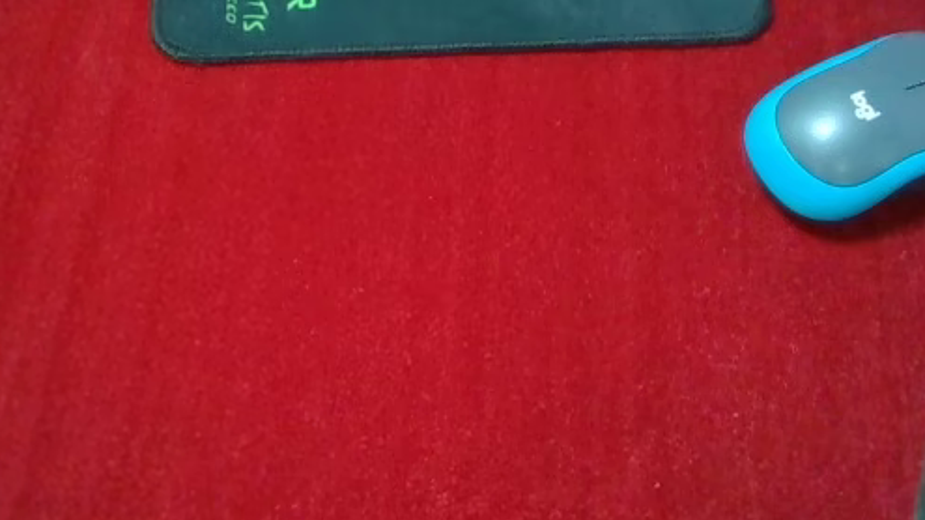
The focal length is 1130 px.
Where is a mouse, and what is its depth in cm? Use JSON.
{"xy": [890, 115], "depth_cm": 39.0}
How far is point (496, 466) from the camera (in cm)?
37.7
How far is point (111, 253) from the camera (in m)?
0.41
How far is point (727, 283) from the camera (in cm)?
40.4
